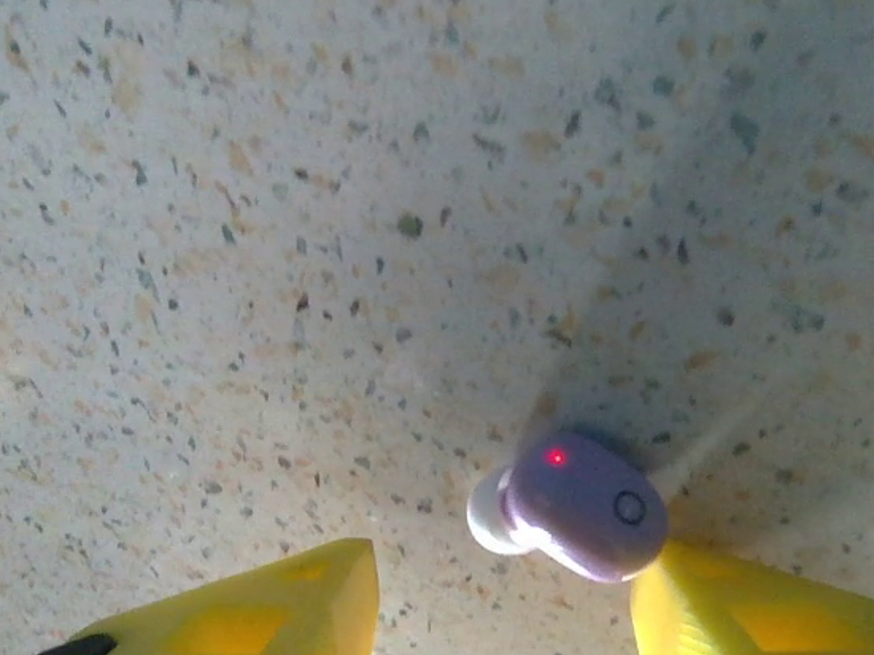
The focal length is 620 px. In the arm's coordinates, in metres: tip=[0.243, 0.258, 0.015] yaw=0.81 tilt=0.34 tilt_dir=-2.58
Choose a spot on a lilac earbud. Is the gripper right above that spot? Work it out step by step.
Lilac earbud: pixel (580, 504)
Going straight down, the gripper lands at: (516, 545)
Error right in the picture ≈ 0.012 m
Error up in the picture ≈ 0.018 m
Picture right, in the arm's axes = (cos(yaw), sin(yaw)) = (cos(0.81), sin(0.81)) = (0.689, 0.724)
Picture up, in the arm's axes = (-sin(yaw), cos(yaw)) = (-0.724, 0.689)
Move = error right · picture right + error up · picture up = 0.012 · (0.689, 0.724) + 0.018 · (-0.724, 0.689) = (-0.005, 0.021) m
Target = tip + move = (0.243, 0.258) + (-0.005, 0.021) = (0.238, 0.279) m
Length of the move = √((-0.005)² + 0.021²) = 0.022 m
Lined up (within 0.02 m)? 0.022 ≥ 0.02, so no
